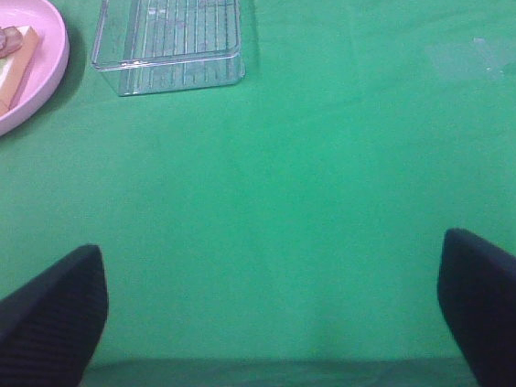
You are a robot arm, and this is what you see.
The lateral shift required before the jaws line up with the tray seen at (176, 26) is 8.4 centimetres to the left.
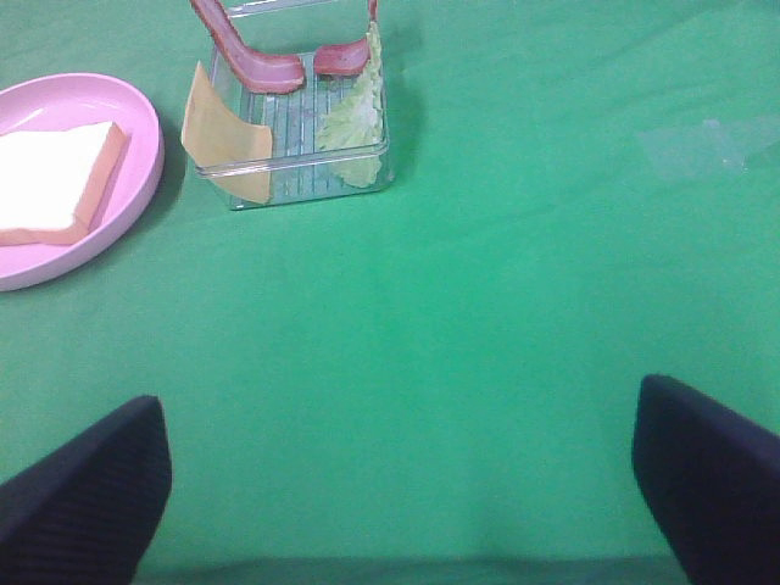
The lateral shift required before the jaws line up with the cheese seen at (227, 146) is 11.1 centimetres to the left.
